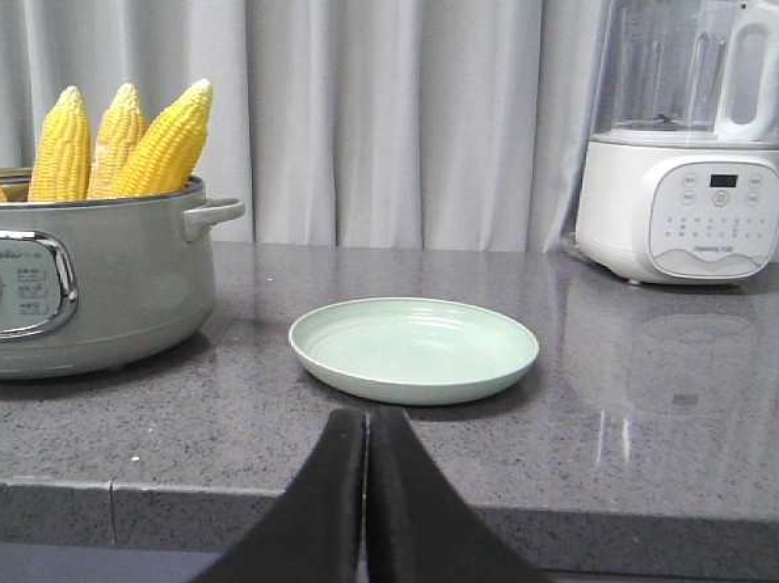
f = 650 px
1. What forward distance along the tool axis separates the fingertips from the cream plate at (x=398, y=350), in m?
0.385 m
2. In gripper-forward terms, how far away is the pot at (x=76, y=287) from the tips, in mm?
315 mm
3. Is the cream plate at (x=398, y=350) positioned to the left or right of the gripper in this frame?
Right
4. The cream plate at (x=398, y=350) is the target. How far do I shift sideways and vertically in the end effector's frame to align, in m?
0.027 m right, 0.168 m down
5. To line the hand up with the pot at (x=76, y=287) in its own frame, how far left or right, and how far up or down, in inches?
7.7 in left, 3.3 in down
